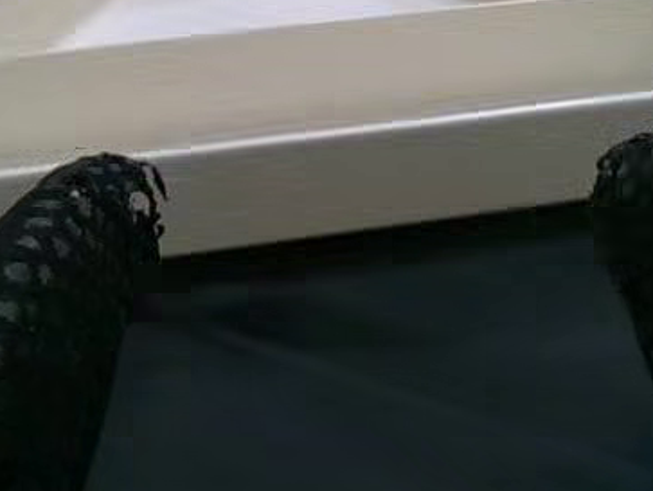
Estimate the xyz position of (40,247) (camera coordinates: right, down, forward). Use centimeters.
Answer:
(-2.9, 0.0, 7.2)

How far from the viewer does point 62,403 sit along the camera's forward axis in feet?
0.23

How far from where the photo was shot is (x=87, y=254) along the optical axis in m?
0.08

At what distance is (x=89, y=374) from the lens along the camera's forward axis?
0.07 meters

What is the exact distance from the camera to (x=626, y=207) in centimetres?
9.0

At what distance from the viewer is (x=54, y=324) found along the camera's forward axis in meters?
0.07

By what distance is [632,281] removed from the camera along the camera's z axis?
9.0 centimetres

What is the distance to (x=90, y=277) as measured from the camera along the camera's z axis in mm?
78

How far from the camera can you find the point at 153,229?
0.10 m

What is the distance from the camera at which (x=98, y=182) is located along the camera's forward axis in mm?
86
